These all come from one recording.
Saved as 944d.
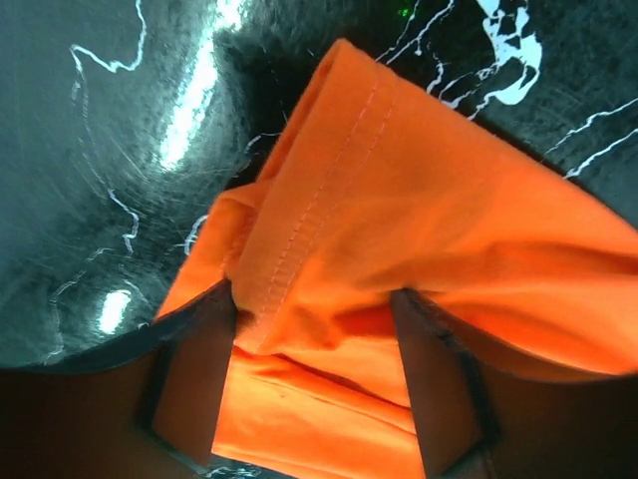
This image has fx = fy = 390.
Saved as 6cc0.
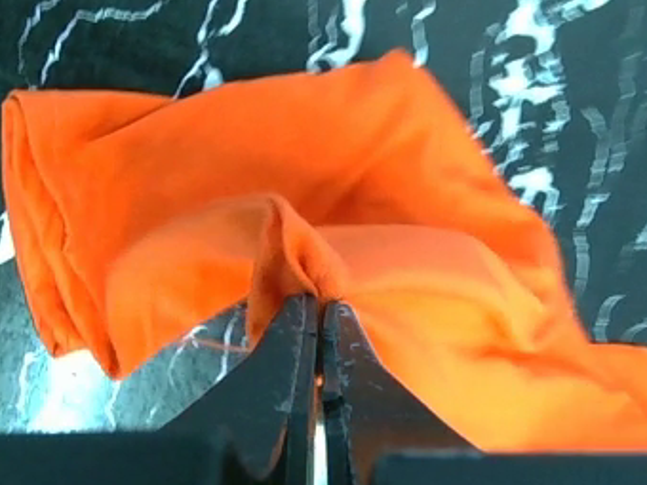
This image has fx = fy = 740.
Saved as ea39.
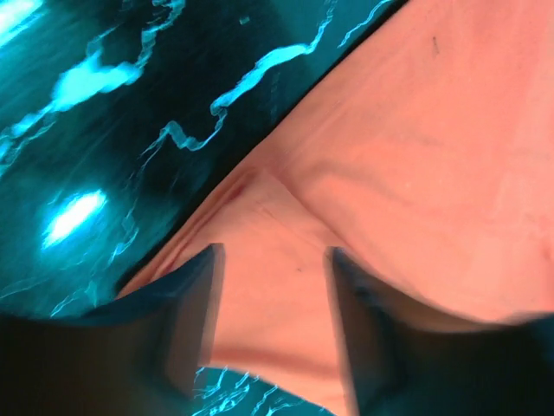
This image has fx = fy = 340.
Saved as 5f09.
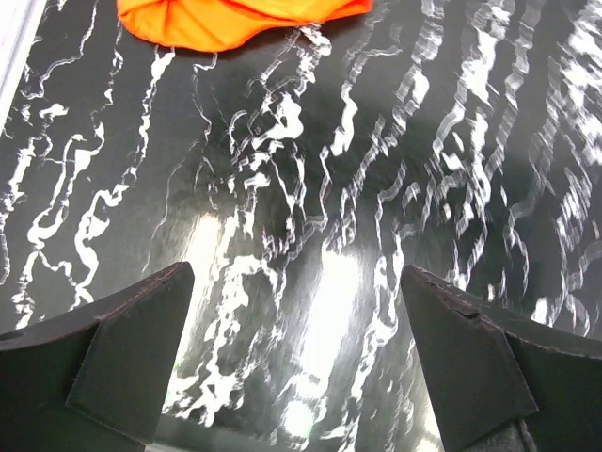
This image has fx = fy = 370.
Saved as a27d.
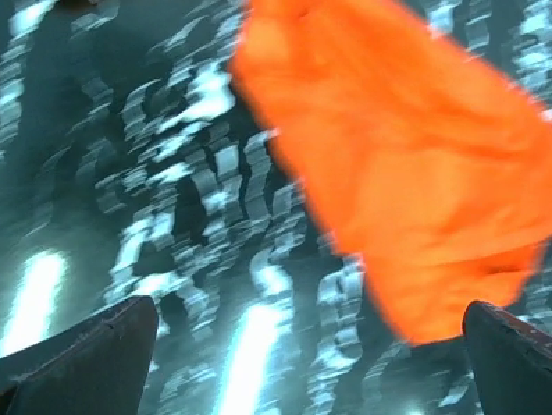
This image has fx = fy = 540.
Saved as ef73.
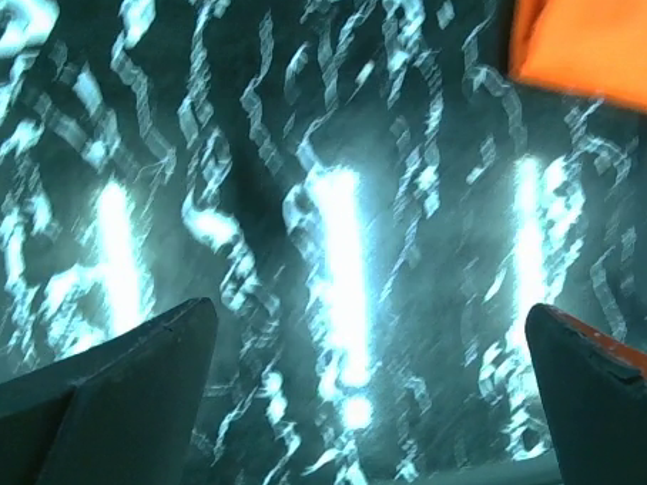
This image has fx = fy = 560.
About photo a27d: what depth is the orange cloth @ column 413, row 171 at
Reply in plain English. The distance from the camera to the orange cloth @ column 413, row 171 is 16.1 inches.
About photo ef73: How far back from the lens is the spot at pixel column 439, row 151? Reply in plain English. The distance from the camera to the spot at pixel column 439, row 151 is 12.9 inches.
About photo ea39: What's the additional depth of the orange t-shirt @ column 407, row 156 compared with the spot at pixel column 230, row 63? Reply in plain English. The orange t-shirt @ column 407, row 156 is farther from the camera than the spot at pixel column 230, row 63 by 2.3 inches.
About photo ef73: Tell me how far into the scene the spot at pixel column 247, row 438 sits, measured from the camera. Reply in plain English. The photo places the spot at pixel column 247, row 438 at a depth of 13.2 inches.
